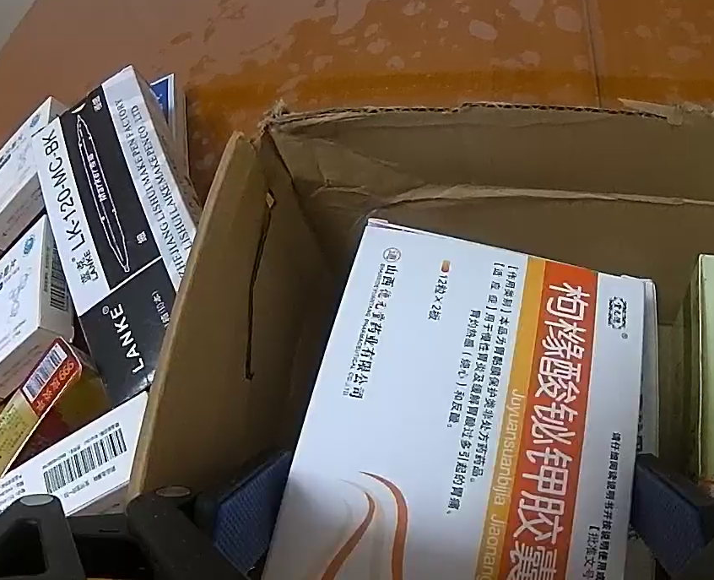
distance pixel (293, 307) and the open cardboard box at (651, 142)
(Unit: metres)
0.110
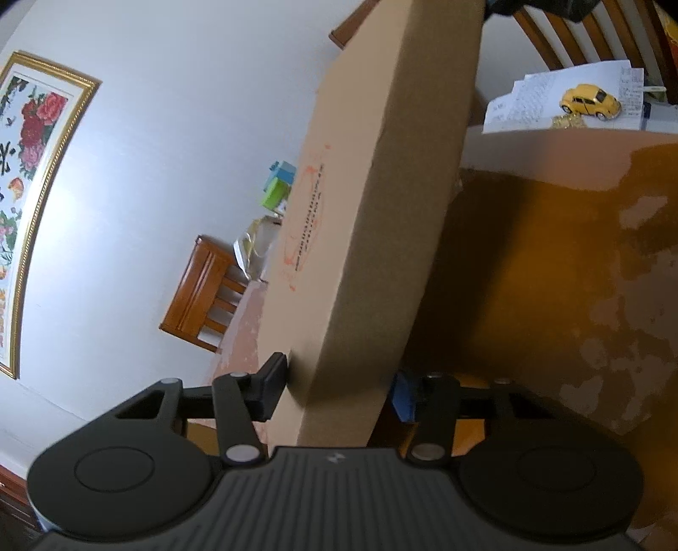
distance the flat brown cardboard box at (394, 212) and the wooden chair at (204, 297)
(Unit: metres)
1.131
